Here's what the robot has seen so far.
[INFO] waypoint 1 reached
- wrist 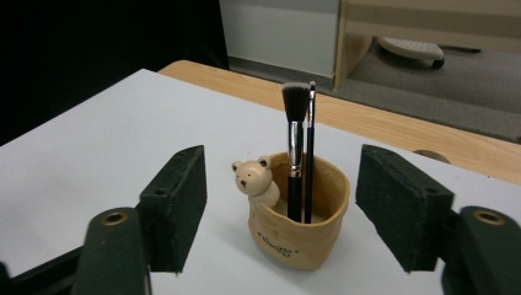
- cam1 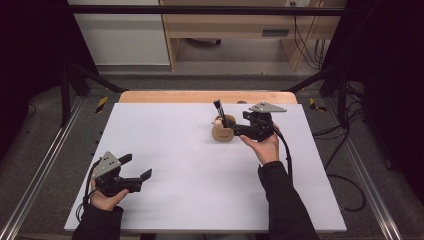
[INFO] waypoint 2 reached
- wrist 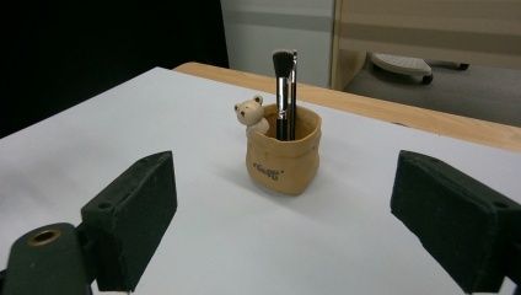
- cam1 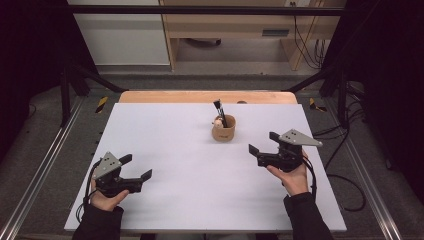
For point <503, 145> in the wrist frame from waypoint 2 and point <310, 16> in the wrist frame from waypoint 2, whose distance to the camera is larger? point <310, 16> in the wrist frame from waypoint 2
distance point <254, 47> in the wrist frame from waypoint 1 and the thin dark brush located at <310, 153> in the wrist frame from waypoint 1 approx. 62 in
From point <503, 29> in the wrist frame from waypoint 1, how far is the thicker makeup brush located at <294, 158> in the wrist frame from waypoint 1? approx. 51 in
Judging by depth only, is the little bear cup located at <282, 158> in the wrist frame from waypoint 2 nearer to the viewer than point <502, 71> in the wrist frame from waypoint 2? yes
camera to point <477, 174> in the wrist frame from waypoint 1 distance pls approx. 11 in
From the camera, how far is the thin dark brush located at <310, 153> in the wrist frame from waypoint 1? approx. 9 in
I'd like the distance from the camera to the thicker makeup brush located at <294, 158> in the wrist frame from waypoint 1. approx. 9 in
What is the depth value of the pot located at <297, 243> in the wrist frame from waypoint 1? approx. 8 in
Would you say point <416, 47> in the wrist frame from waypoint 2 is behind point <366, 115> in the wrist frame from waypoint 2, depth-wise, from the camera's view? yes
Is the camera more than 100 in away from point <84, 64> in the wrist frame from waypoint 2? no
